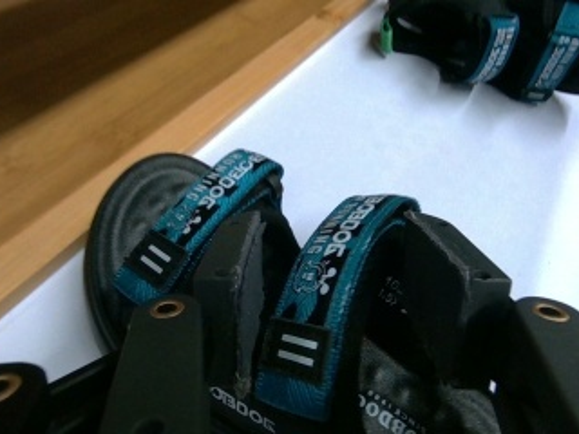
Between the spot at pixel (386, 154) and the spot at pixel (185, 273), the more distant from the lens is the spot at pixel (386, 154).
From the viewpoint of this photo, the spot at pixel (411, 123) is 266mm away.
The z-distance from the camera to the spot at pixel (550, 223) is 235mm.
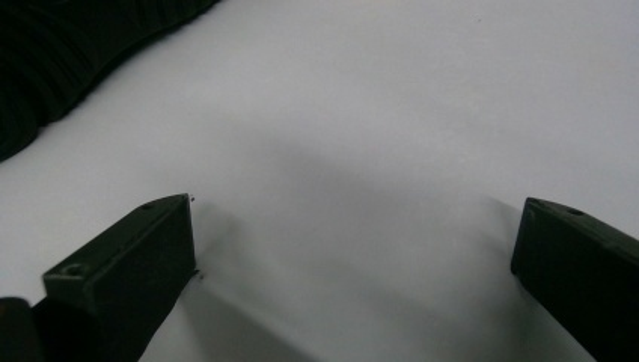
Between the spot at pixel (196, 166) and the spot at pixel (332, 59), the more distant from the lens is the spot at pixel (332, 59).
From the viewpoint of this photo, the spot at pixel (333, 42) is 142mm away.
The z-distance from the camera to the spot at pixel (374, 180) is 113mm.
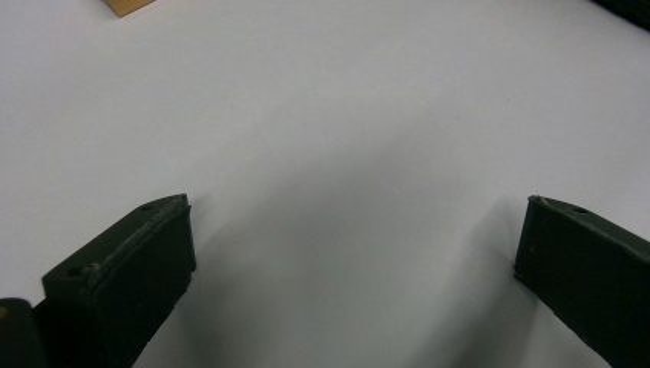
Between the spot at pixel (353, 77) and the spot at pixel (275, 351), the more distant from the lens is the spot at pixel (353, 77).
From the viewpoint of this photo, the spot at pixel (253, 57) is 141mm away.
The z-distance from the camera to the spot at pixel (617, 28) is 148mm.
